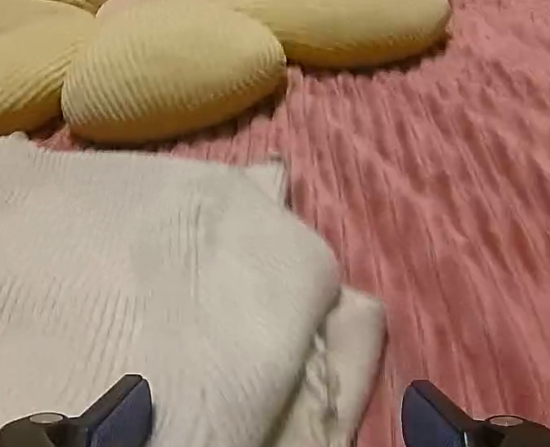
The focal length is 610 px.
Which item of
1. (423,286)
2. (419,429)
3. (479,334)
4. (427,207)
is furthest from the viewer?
(427,207)

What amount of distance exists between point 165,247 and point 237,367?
65mm

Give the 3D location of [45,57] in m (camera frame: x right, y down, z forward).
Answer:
(-0.175, -0.128, 0.431)

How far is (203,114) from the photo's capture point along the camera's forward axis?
1.205 feet

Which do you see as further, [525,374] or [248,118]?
[248,118]

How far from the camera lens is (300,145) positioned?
0.334 meters

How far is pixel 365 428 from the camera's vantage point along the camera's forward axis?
0.182 m

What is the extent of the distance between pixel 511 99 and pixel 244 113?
0.170m

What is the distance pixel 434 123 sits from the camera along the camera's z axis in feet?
1.113

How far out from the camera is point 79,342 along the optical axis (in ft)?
0.550

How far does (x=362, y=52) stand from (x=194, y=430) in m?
0.332

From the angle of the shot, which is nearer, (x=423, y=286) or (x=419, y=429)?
(x=419, y=429)

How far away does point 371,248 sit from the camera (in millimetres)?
251

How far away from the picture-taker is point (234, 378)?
0.499 ft

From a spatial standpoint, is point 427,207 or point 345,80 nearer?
point 427,207

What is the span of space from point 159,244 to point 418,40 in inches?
11.56

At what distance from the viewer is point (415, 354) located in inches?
7.97

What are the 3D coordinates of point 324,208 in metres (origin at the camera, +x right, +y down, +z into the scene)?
(0.022, -0.007, 0.279)

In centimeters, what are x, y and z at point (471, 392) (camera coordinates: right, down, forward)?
(6.4, 5.5, 18.6)

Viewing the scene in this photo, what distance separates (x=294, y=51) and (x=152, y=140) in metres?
0.121

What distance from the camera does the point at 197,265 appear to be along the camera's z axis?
19.3cm

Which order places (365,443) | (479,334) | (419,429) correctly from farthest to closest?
(479,334) > (365,443) > (419,429)

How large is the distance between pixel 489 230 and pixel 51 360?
0.606 feet
